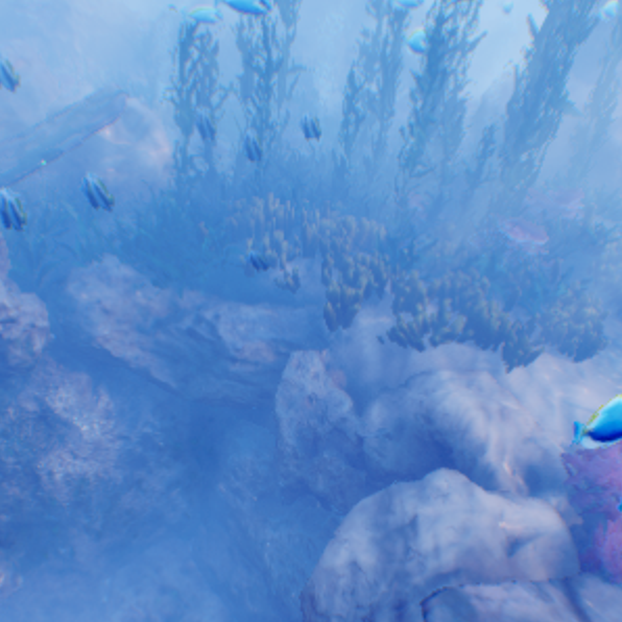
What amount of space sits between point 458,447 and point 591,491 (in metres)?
1.95

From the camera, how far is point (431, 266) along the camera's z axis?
47.8 feet

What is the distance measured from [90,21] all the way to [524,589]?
2496 centimetres

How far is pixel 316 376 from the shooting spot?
37.7 feet

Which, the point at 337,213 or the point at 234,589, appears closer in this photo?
the point at 234,589

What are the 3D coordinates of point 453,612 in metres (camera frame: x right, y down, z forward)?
(1.42, 2.99, 6.19)

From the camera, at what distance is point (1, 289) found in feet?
34.4

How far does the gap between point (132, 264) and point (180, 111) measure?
3.20 m

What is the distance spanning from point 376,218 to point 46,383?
26.7ft

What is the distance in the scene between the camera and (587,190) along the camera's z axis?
18.2m

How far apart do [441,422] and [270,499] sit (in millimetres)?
4197

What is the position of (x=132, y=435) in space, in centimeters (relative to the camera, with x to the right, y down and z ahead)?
(-347, 247, 1273)

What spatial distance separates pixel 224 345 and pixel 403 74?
2629 cm

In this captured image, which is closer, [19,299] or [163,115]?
[19,299]

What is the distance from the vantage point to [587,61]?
75.0 feet

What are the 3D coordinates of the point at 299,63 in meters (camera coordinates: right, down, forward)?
(-0.49, -9.87, 30.10)

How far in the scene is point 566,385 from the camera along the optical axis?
1180cm

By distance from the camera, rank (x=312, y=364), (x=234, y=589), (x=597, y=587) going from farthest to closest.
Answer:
1. (x=234, y=589)
2. (x=312, y=364)
3. (x=597, y=587)

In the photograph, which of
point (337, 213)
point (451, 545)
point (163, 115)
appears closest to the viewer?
point (451, 545)

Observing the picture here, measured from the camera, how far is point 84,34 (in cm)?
2565

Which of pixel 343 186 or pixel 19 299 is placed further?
pixel 343 186

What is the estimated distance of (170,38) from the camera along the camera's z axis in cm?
2729

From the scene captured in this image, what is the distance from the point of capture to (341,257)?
13370 millimetres
